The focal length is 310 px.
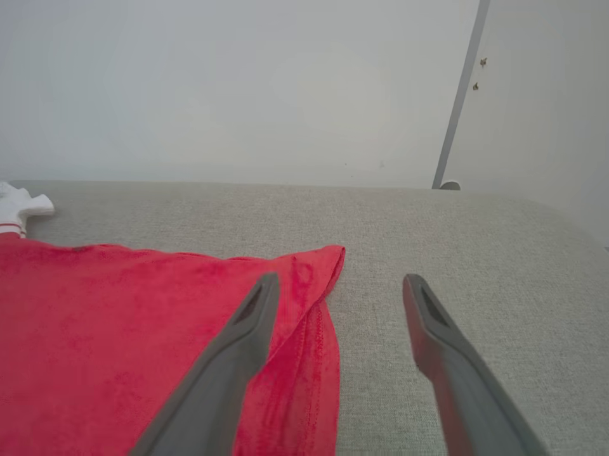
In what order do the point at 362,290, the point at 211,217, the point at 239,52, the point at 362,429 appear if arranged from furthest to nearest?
the point at 239,52 → the point at 211,217 → the point at 362,290 → the point at 362,429

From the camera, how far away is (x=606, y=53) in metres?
0.45

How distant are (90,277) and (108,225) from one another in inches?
3.13

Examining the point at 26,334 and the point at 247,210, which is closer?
the point at 26,334

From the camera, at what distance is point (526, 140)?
0.55 m

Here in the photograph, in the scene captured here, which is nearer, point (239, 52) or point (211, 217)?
point (211, 217)

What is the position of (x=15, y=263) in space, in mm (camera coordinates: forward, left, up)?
(277, 242, -30)

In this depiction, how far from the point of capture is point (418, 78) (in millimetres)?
456

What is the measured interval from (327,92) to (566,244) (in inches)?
14.76

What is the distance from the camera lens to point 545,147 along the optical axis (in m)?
0.55

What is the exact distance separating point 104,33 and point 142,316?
1.382ft

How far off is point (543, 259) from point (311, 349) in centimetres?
24.3

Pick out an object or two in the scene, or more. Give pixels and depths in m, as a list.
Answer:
- dark strip (458,101): 0.487 m
- pale wall (217,88): 0.480 m
- red hem (312,304): 0.220 m

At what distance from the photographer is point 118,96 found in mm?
493

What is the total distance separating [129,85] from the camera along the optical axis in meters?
0.48

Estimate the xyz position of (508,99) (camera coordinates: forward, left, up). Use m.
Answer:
(0.501, -0.351, 0.224)

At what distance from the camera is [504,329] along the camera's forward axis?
215mm

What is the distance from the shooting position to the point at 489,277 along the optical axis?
0.841 feet
